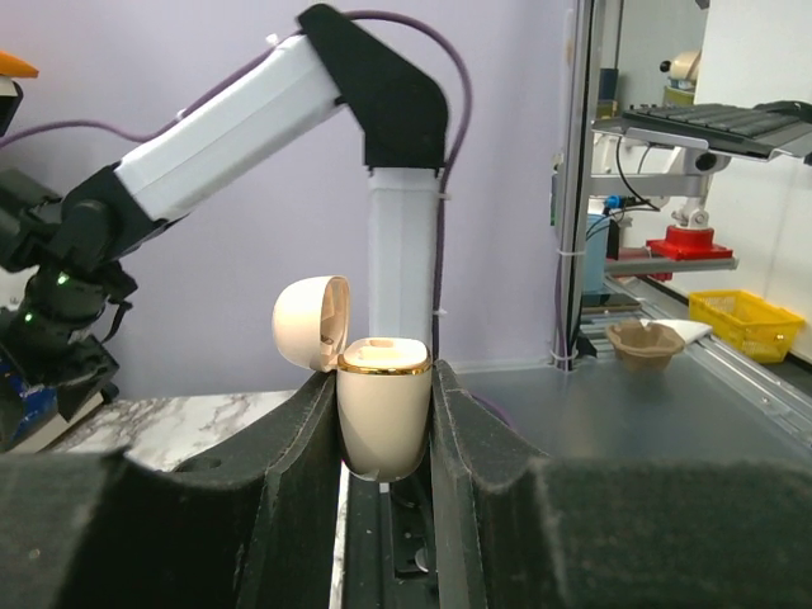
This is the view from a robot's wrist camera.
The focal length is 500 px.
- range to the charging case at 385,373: 12 cm.
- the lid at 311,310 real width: 2 cm.
